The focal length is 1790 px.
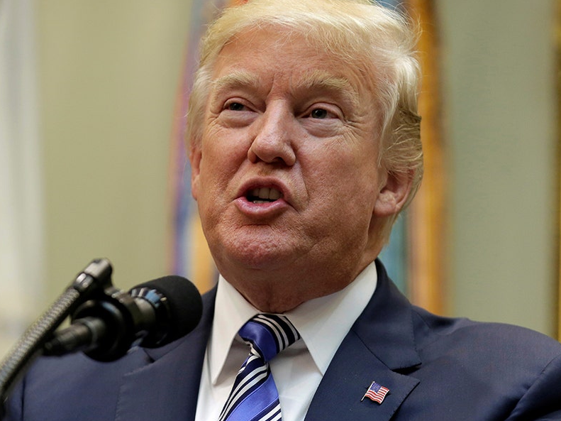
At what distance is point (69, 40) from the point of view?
9.34 metres

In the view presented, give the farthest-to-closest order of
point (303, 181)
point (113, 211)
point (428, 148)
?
point (113, 211) > point (428, 148) > point (303, 181)

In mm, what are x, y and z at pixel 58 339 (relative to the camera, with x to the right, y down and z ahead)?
(-298, 172, 2410)

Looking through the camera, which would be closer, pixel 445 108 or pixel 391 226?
pixel 391 226

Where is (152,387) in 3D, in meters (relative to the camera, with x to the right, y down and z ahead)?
(-0.28, 0.39, 3.94)

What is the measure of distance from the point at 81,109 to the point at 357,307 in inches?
214

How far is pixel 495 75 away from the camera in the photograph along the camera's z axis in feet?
25.5

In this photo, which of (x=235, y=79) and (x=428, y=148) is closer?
(x=235, y=79)

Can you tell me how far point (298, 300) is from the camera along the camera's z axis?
3904 millimetres

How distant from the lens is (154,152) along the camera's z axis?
8.95m

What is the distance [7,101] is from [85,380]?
3.97 m

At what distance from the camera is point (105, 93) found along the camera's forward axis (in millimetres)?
9177

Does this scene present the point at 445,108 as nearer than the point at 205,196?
No

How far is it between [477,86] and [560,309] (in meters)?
1.12

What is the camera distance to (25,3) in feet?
26.4

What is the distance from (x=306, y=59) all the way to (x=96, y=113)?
5424 millimetres

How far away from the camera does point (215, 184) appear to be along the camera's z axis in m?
3.86

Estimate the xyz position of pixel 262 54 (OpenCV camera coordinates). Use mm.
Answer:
(-40, -342, 3927)

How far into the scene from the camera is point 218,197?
383 cm

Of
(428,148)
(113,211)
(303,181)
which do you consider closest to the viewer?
(303,181)

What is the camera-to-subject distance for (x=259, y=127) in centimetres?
382

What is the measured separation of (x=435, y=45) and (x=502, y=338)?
3.64 metres

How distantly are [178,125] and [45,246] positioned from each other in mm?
1688
